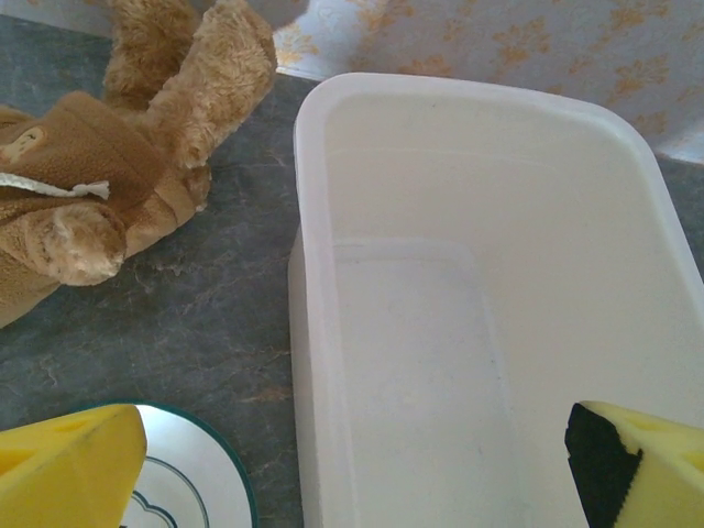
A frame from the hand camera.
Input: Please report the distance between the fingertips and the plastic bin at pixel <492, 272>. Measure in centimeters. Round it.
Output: 33
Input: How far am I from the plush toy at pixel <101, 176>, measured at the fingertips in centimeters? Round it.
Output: 23
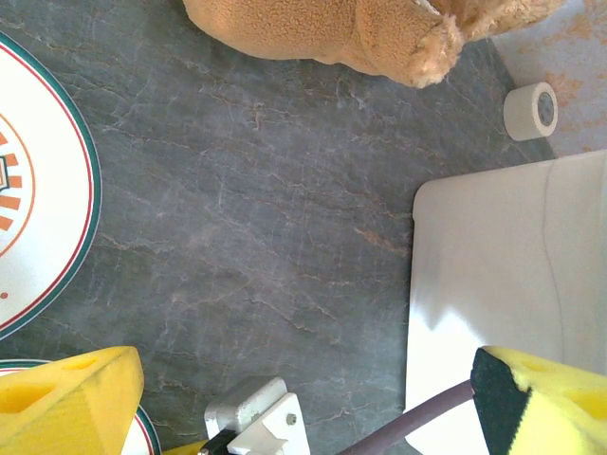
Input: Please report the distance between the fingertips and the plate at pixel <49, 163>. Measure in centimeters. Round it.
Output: 19
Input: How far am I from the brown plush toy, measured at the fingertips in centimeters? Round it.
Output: 20
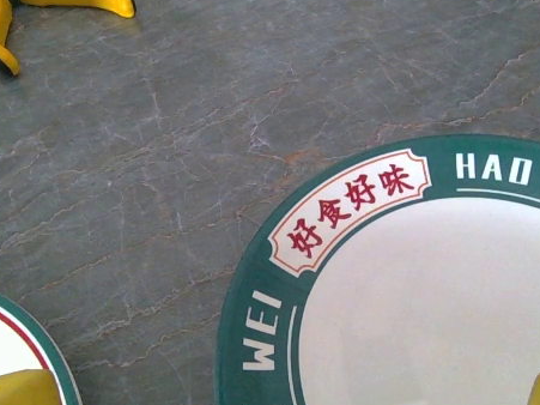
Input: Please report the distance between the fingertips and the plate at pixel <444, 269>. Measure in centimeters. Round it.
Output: 10
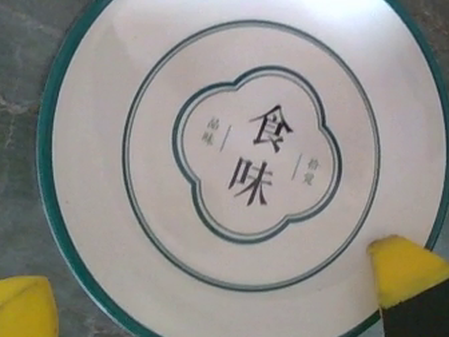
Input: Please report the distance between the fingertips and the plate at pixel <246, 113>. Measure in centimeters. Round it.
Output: 15
